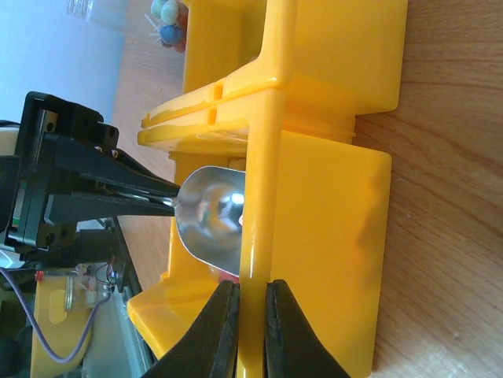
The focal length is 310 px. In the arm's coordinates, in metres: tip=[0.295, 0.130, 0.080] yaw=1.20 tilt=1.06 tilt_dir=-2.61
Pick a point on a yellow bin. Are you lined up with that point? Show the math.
Yellow bin: pixel (281, 72)
Spot straight below the gripper: (322, 287)
Offset right in the picture ≈ 0.018 m (measured in the arm's xy plane; from this camera angle, the point appears left of the landing spot)
Offset up in the picture ≈ 0.065 m
Picture right, in the arm's axes = (cos(yaw), sin(yaw)) = (cos(1.20), sin(1.20)) = (0.362, 0.932)
Picture up, in the arm's axes = (-sin(yaw), cos(yaw)) = (-0.932, 0.362)
Move = offset right * picture right + offset up * picture up = 0.018 * (0.362, 0.932) + 0.065 * (-0.932, 0.362) = (-0.054, 0.040) m
New position = tip + move = (0.295, 0.130) + (-0.054, 0.040) = (0.241, 0.170) m
Length of the move = sqrt((-0.054)^2 + 0.040^2) = 0.067 m
Lined up (within 0.02 m)? 0.067 >= 0.02, so no
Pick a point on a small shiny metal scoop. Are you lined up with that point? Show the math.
Small shiny metal scoop: pixel (208, 205)
Spot straight below the gripper: (322, 287)
Offset right in the picture ≈ -0.085 m
Offset up in the picture ≈ 0.034 m
Picture right, in the arm's axes = (cos(yaw), sin(yaw)) = (cos(1.20), sin(1.20)) = (0.362, 0.932)
Picture up, in the arm's axes = (-sin(yaw), cos(yaw)) = (-0.932, 0.362)
Move = offset right * picture right + offset up * picture up = -0.085 * (0.362, 0.932) + 0.034 * (-0.932, 0.362) = (-0.062, -0.067) m
New position = tip + move = (0.295, 0.130) + (-0.062, -0.067) = (0.233, 0.063) m
Length of the move = sqrt((-0.062)^2 + (-0.067)^2) = 0.091 m
Lined up (within 0.02 m)? 0.091 >= 0.02, so no
